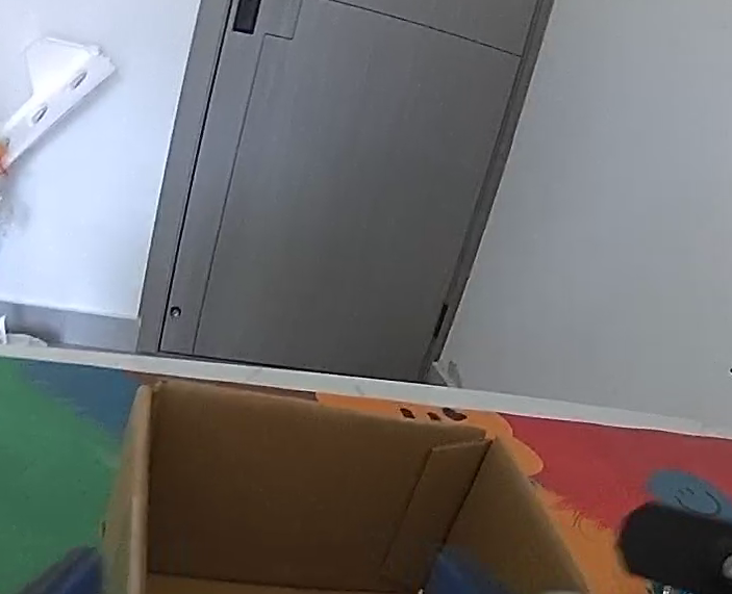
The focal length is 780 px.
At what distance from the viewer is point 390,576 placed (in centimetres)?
35.2

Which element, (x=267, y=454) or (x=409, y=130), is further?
(x=409, y=130)

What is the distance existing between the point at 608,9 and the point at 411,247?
84.4cm

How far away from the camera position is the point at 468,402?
0.611 m

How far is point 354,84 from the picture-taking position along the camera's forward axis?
6.311ft

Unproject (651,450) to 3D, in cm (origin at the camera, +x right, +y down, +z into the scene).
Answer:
(24.7, 12.6, 62.6)

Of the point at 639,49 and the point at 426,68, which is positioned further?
the point at 426,68

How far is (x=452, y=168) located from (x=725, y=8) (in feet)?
3.008

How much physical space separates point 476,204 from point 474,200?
0.043 ft

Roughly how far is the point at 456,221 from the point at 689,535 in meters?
2.049

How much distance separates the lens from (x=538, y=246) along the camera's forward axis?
6.204 ft

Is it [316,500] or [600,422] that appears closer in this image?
[316,500]

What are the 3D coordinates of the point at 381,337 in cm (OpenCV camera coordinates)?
(4.5, 11.6, 223.9)

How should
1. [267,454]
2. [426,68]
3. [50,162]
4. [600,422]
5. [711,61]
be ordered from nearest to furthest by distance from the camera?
1. [267,454]
2. [600,422]
3. [711,61]
4. [50,162]
5. [426,68]

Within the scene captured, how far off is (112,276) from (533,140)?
1.150 metres

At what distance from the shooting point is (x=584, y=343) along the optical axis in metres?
1.662

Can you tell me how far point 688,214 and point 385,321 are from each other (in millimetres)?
1027

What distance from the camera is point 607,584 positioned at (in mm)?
430

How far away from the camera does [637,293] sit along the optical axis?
4.991 feet

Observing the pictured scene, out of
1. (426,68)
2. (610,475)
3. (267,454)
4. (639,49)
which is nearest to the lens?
(267,454)

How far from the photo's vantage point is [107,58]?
5.614 feet

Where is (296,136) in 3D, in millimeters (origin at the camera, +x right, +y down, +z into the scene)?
(-170, -407, 1933)

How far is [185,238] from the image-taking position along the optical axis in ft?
6.412
